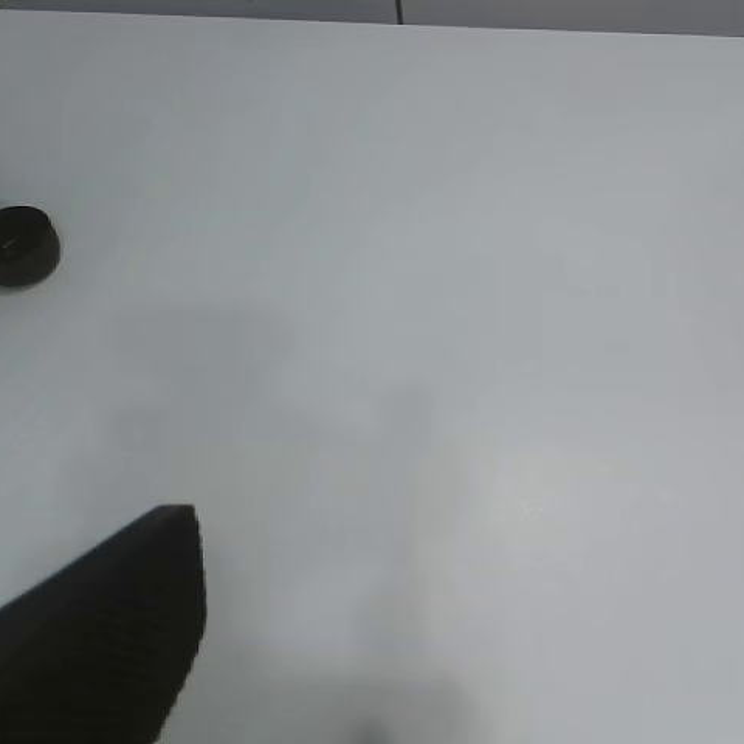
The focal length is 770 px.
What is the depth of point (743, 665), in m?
0.384
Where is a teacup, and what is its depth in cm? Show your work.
Pixel: (14, 250)
Edges: (16, 206), (16, 289)
Size in pixels = 289 - 206 = 83 px
True size ~ 5.8 cm
Distance = focal length * true size / size in pixels = 770 * 5.8 / 83 = 53.8 cm
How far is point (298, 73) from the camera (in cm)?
66.9
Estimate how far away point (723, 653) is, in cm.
38.7
